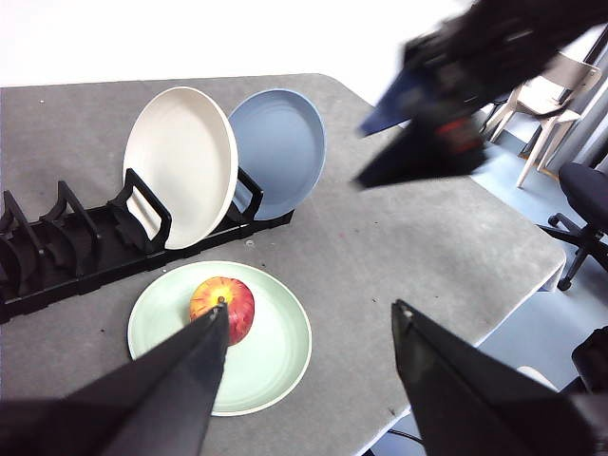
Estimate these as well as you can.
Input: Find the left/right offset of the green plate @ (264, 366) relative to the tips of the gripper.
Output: left by 52 mm
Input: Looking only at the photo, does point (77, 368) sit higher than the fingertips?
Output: no
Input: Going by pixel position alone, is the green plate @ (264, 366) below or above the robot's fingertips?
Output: below
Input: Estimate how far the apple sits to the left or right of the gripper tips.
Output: left by 103 mm
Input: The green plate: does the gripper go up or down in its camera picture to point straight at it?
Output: down
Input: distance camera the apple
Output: about 467 mm
